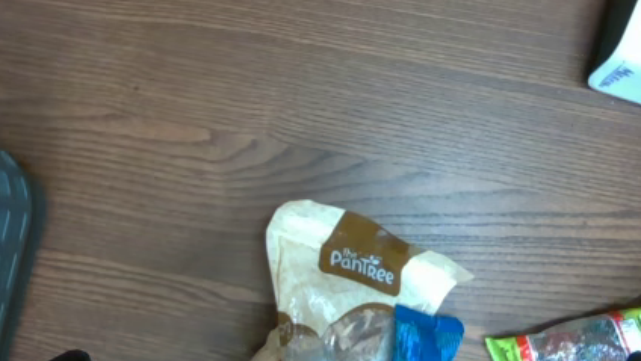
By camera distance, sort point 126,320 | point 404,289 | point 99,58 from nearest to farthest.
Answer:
1. point 404,289
2. point 126,320
3. point 99,58

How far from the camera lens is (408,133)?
41.5cm

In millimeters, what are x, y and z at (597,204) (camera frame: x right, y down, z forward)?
(236, 20, 402)

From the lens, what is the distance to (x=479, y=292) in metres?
0.396

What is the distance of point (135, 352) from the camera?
15.78 inches

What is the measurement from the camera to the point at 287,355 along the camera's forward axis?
1.124 feet

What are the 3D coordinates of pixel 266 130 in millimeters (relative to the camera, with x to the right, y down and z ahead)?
(-44, -41, 420)

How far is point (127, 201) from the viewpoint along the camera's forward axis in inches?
16.40

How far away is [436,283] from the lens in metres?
0.384

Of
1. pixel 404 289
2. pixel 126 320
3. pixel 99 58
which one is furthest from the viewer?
pixel 99 58

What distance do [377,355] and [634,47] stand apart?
0.980 feet

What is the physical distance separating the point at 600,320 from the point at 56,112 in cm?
47.8

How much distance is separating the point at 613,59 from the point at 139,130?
38.4 cm

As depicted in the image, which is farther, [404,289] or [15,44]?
[15,44]

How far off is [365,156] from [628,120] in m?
0.231

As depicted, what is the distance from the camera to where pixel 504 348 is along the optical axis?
0.379m

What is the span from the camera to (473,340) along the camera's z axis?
0.392 m

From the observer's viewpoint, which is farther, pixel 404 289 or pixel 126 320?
pixel 126 320

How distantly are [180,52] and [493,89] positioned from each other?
26.9 centimetres

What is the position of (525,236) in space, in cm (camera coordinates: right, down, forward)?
(17.3, 4.7, 40.1)

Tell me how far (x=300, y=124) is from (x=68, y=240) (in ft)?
0.702

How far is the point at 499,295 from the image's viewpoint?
395 millimetres

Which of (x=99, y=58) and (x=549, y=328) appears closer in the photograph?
(x=549, y=328)
